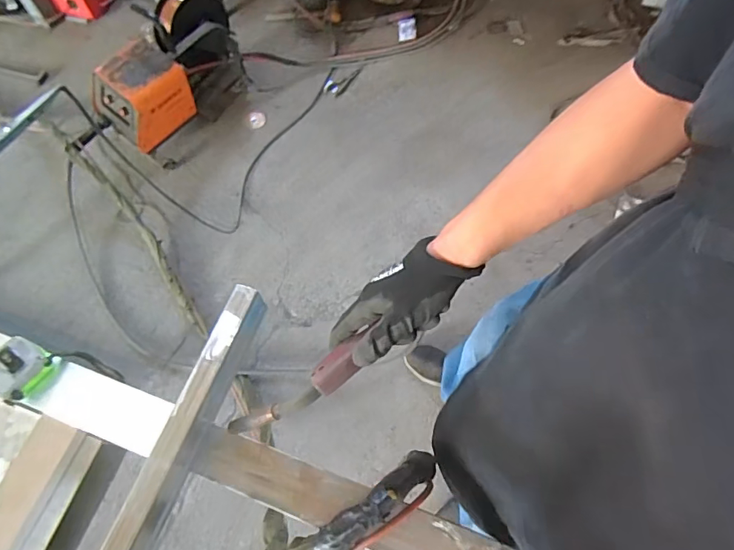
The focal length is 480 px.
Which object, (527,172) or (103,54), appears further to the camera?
(103,54)

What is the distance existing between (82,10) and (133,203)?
901mm

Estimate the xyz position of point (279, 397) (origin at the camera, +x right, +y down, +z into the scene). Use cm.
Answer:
(-25.4, 35.4, 137.0)

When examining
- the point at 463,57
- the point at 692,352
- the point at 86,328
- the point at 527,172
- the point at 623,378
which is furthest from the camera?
the point at 463,57

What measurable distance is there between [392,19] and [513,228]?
1750 millimetres

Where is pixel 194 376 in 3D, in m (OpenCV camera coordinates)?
(-0.187, 0.110, 0.512)

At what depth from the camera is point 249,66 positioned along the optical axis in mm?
1708

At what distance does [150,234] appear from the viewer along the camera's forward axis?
1.49 metres

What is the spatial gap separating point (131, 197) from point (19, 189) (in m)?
0.40

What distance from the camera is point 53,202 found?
1671 mm

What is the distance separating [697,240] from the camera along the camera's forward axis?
0.847 ft

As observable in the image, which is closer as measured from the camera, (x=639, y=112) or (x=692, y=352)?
(x=692, y=352)

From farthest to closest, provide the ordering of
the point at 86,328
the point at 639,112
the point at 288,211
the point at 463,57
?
the point at 463,57
the point at 288,211
the point at 86,328
the point at 639,112

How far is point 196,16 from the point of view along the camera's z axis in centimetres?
151.8

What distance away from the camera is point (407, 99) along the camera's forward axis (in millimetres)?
1791

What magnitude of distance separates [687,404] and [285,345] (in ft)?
4.03

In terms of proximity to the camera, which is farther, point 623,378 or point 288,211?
point 288,211

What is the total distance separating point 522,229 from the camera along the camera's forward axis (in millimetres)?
456

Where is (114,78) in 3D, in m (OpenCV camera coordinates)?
(-0.752, -0.583, 1.420)

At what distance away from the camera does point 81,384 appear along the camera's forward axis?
522mm

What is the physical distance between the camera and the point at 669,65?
14.72 inches

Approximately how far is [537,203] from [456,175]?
1253 millimetres

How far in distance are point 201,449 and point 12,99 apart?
6.099ft
